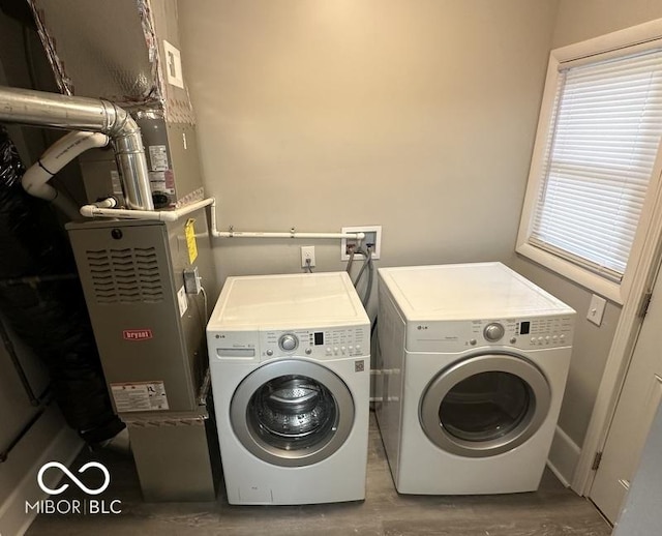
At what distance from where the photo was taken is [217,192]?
1.83 metres

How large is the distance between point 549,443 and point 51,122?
6.80ft

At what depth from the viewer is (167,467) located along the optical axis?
5.20 ft

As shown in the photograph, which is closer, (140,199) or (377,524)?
(140,199)

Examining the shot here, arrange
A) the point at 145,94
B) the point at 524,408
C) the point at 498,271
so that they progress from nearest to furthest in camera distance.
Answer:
the point at 145,94, the point at 524,408, the point at 498,271

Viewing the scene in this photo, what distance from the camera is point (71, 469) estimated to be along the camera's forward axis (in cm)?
181

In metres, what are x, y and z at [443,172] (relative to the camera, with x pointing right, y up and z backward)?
(0.57, 0.49, -1.90)

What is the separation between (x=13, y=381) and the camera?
5.14 ft

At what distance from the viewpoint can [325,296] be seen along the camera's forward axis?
160cm

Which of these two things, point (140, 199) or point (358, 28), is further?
point (358, 28)

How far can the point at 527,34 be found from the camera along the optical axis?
1729mm

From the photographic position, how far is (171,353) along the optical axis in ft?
4.54

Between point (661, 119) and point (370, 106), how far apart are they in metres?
1.10

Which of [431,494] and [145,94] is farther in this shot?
[431,494]

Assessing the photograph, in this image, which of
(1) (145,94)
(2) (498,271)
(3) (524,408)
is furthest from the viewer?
(2) (498,271)

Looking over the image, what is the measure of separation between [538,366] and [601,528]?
2.50 feet

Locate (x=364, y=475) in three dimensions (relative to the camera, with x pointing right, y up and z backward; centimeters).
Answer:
(14, -87, -156)

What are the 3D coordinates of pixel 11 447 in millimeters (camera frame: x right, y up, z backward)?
(-1281, -720, -1500)

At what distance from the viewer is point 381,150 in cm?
183

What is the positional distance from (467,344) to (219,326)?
899 mm

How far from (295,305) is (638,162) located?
1.40 metres

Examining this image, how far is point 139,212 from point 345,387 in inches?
37.1

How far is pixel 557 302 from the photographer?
1441 millimetres
